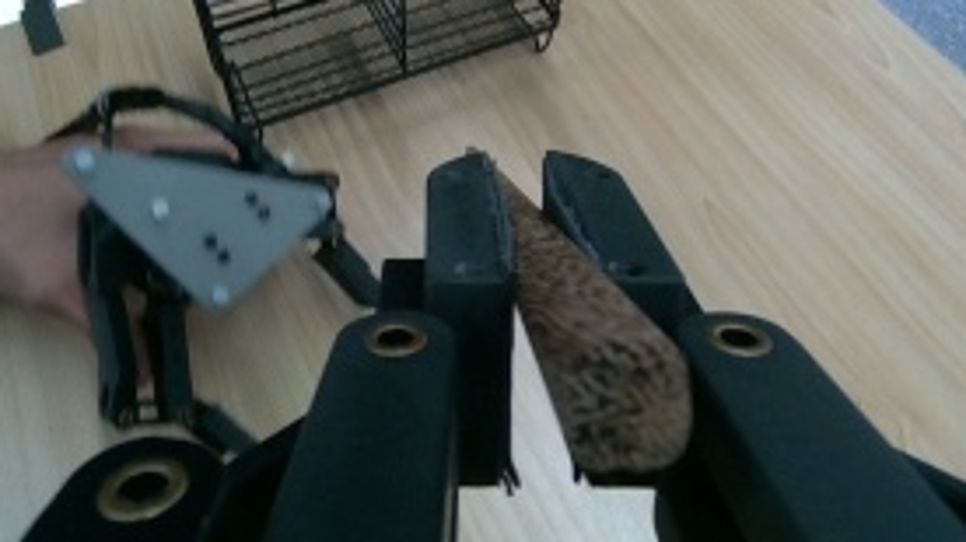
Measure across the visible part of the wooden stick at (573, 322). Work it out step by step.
Actual size ≈ 1.1 cm
Opposite edges: (529, 339), (631, 302)
Size in pixels = √((631 - 529)² + (339 - 302)²) = 109 px
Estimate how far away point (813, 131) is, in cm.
45.7
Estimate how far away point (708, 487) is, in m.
0.07
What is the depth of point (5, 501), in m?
0.34
